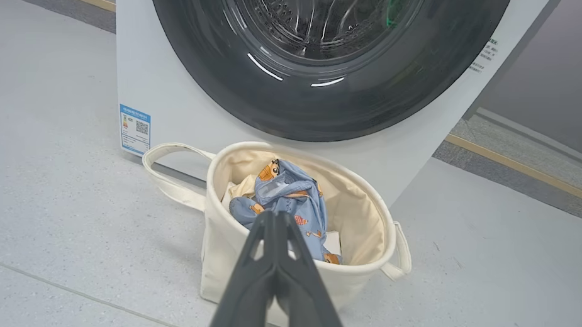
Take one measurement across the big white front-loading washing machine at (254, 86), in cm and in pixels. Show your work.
Physical span ≈ 65.2 cm
Edges: (118, 86), (485, 86)
Span in the image = 485 − 118 = 367 px
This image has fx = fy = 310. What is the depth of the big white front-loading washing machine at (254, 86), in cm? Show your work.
Distance from the camera = focal length × physical span / span in the image = 310 × 65.2 / 367 = 55.1 cm
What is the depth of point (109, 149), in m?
0.755
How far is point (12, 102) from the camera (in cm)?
77.6
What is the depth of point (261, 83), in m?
0.514
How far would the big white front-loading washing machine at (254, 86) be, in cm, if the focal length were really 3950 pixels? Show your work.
Distance from the camera = focal length × physical span / span in the image = 3950 × 65.2 / 367 = 701.7 cm
